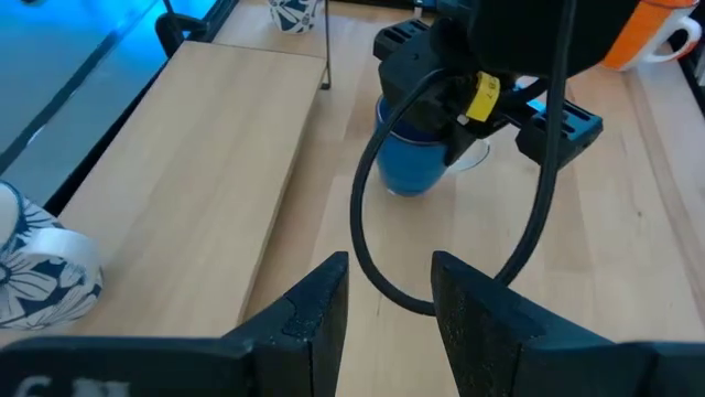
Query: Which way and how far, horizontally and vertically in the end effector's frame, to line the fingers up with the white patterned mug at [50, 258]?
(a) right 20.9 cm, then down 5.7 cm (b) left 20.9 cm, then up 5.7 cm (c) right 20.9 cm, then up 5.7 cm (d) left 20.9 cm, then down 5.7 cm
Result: (d) left 20.9 cm, then down 5.7 cm
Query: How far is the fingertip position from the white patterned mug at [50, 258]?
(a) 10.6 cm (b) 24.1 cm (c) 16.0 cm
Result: (b) 24.1 cm
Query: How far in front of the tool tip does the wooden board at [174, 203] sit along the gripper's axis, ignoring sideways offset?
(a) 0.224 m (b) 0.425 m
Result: (a) 0.224 m
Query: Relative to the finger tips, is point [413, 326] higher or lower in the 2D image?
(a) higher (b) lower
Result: (b) lower
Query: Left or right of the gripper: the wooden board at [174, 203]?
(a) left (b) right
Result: (a) left
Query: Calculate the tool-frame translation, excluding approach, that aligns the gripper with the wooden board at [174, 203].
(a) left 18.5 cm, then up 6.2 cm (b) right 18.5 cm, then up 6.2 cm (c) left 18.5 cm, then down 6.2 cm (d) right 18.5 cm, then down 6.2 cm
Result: (c) left 18.5 cm, then down 6.2 cm
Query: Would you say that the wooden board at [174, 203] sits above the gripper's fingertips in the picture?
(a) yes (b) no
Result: (a) yes
